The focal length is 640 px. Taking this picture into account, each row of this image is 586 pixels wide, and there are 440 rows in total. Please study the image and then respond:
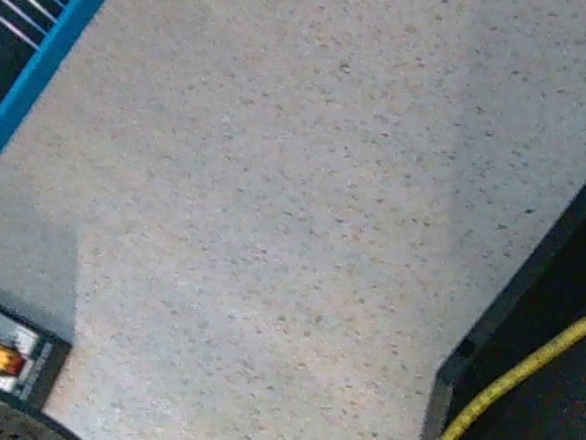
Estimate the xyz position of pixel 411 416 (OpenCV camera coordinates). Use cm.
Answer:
(6.4, 10.7, 34.2)

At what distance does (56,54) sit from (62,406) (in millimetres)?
410

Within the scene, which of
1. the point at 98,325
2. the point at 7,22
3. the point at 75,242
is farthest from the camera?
the point at 7,22

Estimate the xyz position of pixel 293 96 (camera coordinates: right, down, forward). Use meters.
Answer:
(0.000, -0.092, 0.486)

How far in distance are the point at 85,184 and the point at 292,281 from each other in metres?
0.247

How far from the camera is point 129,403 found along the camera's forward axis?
1.440 ft

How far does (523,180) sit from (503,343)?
12.9 cm

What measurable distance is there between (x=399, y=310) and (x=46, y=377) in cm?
27.9

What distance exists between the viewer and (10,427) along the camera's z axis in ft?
0.496

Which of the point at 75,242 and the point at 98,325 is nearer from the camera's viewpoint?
the point at 98,325

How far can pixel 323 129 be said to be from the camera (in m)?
0.458

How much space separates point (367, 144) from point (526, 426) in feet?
0.677

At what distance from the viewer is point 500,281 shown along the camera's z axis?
351 mm

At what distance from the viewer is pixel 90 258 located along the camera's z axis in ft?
1.711

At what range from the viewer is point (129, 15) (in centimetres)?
64.4

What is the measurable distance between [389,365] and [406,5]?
0.857 ft

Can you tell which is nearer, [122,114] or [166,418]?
[166,418]

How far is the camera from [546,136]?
0.375 meters

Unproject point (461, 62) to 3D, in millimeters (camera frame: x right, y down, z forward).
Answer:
(109, -101, 425)

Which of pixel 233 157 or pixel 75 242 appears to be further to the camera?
pixel 75 242

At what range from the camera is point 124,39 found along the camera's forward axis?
2.064ft

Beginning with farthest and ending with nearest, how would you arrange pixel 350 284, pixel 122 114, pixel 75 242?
pixel 122 114
pixel 75 242
pixel 350 284

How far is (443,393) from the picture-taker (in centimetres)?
26.6
